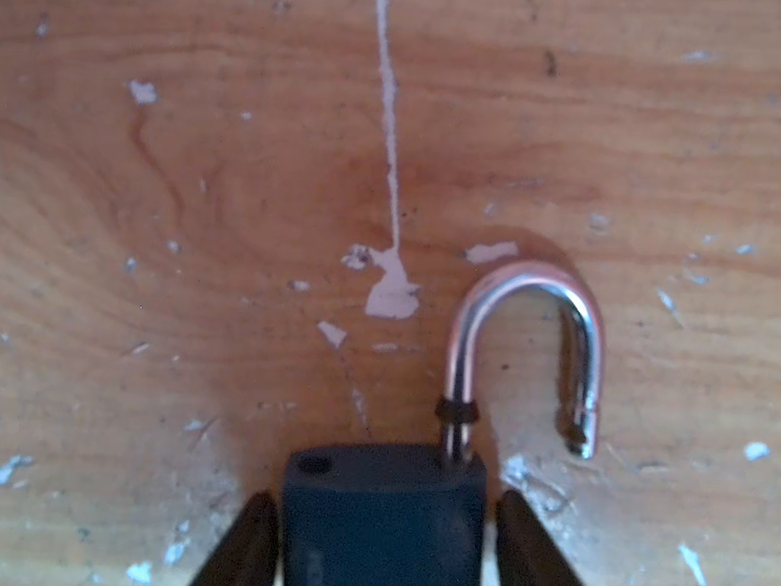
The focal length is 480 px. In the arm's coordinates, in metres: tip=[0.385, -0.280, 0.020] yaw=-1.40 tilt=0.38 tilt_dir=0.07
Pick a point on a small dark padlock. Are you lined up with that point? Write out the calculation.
Small dark padlock: pixel (386, 504)
Going straight down, the gripper lands at: (377, 520)
Offset right in the image: about 0.002 m
Offset up in the image: about 0.009 m
Image right, in the arm's axes = (cos(yaw), sin(yaw)) = (cos(-1.40), sin(-1.40)) = (0.170, -0.985)
Image up, in the arm's axes = (-sin(yaw), cos(yaw)) = (0.985, 0.170)
Move = offset right * image right + offset up * image up = 0.002 * (0.170, -0.985) + 0.009 * (0.985, 0.170) = (0.009, 0.000) m
Target = tip + move = (0.385, -0.280) + (0.009, 0.000) = (0.394, -0.280) m
Distance to move = sqrt(0.009^2 + 0.000^2) = 0.009 m
Lined up (within 0.02 m)? 0.009 < 0.02, so yes
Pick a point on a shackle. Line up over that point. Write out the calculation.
Shackle: pixel (515, 276)
Going straight down, the gripper lands at: (377, 520)
Offset right in the image: about 0.027 m
Offset up in the image: about 0.044 m
Image right, in the arm's axes = (cos(yaw), sin(yaw)) = (cos(-1.40), sin(-1.40)) = (0.170, -0.985)
Image up, in the arm's axes = (-sin(yaw), cos(yaw)) = (0.985, 0.170)
Move = offset right * image right + offset up * image up = 0.027 * (0.170, -0.985) + 0.044 * (0.985, 0.170) = (0.048, -0.019) m
Target = tip + move = (0.385, -0.280) + (0.048, -0.019) = (0.433, -0.299) m
Distance to move = sqrt(0.048^2 + (-0.019)^2) = 0.052 m
Lined up before the move (within 0.02 m)? 0.052 >= 0.02, so no
